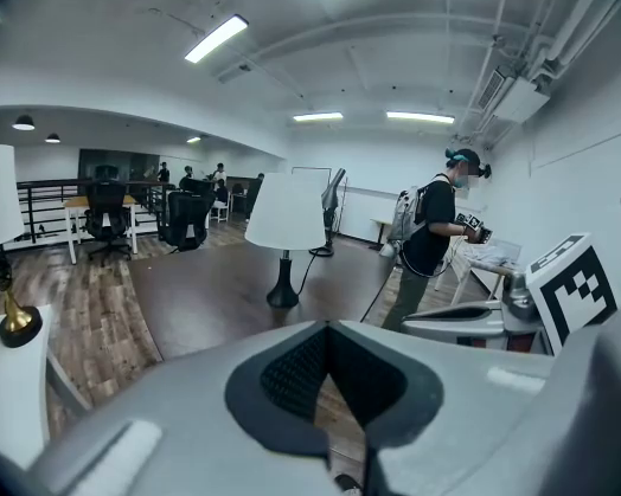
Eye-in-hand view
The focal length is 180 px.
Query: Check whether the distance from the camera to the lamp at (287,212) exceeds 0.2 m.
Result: yes
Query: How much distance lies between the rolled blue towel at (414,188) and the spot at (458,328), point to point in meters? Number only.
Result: no rolled blue towel in view
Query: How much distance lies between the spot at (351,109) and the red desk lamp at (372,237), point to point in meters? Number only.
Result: red desk lamp not visible
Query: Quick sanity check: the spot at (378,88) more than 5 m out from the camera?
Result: no
